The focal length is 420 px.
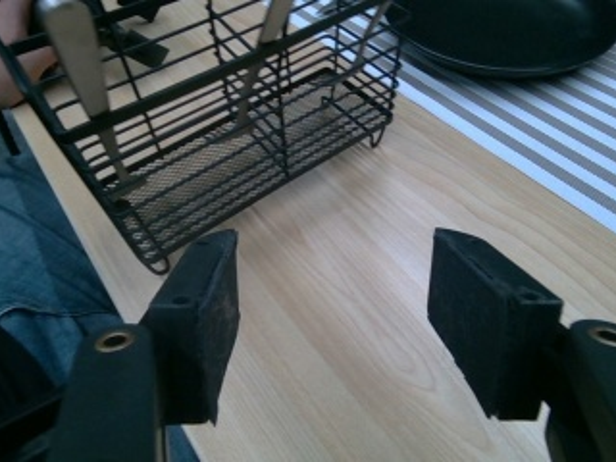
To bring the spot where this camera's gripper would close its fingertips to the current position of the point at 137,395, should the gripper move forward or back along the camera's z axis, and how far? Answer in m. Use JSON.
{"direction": "back", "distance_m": 0.058}

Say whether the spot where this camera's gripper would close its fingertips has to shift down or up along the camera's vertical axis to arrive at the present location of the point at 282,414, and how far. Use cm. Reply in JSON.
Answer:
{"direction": "down", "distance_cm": 9.1}

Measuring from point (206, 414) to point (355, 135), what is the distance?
28.9 centimetres

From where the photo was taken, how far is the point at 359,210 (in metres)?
0.296

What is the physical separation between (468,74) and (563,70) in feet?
0.239

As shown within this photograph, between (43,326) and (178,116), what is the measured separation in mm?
206

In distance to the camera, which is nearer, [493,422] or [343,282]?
[493,422]

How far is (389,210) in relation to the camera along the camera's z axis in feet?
0.969

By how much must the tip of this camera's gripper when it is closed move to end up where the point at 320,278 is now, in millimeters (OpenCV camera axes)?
(1, 24, 154)

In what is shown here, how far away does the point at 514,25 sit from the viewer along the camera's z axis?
1.333ft

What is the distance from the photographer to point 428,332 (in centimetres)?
24.4

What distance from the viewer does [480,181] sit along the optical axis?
30.8 centimetres

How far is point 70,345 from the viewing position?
323 mm

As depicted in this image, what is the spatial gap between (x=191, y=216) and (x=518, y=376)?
0.254 m

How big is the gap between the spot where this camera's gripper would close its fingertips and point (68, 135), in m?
0.136

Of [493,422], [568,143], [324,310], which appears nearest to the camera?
[493,422]

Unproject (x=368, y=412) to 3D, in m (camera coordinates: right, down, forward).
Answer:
(0.032, 0.096, 0.220)

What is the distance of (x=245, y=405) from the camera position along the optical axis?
224 mm

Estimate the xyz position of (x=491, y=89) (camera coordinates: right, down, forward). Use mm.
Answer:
(160, -123, 366)

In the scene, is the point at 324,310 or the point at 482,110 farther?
the point at 482,110

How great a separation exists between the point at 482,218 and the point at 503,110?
119 mm

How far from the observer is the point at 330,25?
0.223 meters

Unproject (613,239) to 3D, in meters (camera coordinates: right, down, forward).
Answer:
(0.199, 0.006, 0.276)

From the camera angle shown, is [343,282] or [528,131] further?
[528,131]

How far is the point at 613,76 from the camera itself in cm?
37.0

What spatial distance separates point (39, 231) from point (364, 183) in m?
0.320

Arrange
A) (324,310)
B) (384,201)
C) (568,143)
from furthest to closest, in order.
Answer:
(568,143), (384,201), (324,310)
